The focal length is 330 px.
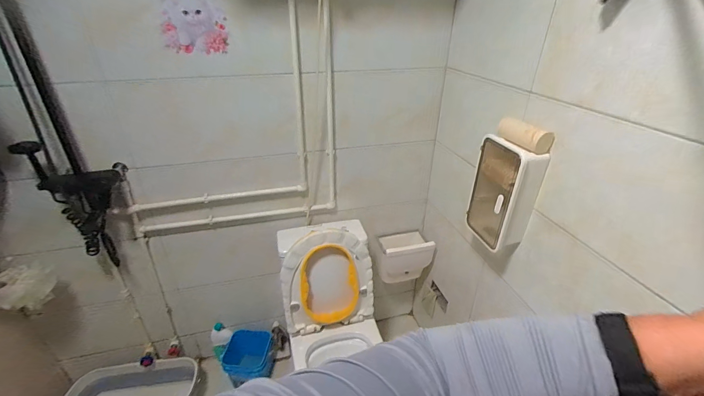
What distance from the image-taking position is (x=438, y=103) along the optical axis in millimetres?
1390

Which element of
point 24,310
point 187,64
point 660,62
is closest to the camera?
point 660,62

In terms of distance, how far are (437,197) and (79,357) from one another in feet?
5.781

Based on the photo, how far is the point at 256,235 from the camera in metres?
1.485

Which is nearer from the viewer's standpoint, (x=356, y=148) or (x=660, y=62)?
(x=660, y=62)

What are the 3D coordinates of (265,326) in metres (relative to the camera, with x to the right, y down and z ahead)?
(-0.432, 0.648, 1.651)

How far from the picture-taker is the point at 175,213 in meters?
1.249

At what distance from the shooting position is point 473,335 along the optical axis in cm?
32.0

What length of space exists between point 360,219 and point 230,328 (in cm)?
83.7

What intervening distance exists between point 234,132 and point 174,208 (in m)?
0.377

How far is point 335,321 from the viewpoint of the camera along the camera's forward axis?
1389mm

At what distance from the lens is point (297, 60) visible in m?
1.129

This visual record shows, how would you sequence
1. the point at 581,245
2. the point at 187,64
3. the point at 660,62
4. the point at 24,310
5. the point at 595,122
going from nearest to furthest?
1. the point at 660,62
2. the point at 595,122
3. the point at 581,245
4. the point at 187,64
5. the point at 24,310

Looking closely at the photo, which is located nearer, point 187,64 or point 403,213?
point 187,64

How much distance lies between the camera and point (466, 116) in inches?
47.57

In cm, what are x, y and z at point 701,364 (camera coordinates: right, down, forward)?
(24.3, 11.5, 22.8)

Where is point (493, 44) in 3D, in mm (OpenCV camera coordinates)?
(448, -487, 1042)

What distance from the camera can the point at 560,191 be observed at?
2.876 feet

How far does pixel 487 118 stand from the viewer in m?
1.090

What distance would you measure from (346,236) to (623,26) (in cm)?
98.5

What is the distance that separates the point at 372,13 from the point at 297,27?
27.9 centimetres

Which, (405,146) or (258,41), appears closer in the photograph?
(258,41)

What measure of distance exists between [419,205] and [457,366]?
4.359 ft
